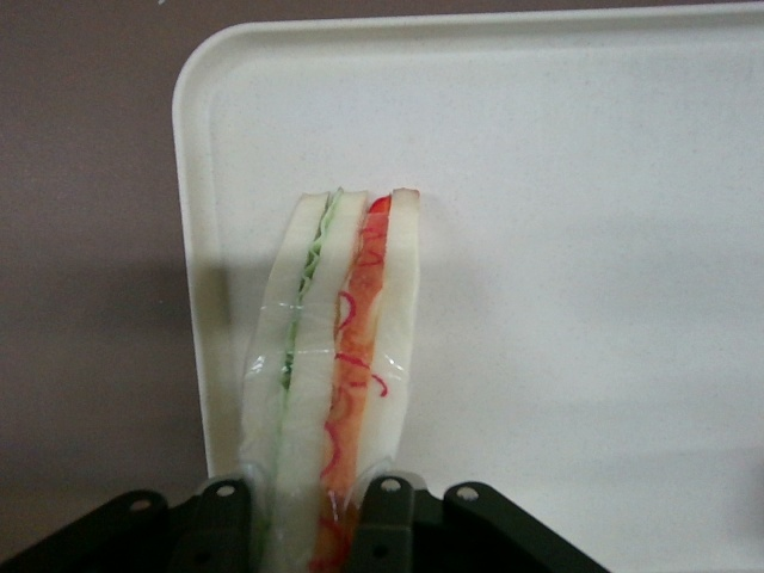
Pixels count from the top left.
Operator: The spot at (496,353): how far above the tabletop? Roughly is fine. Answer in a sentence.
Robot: Its height is 0 millimeters.
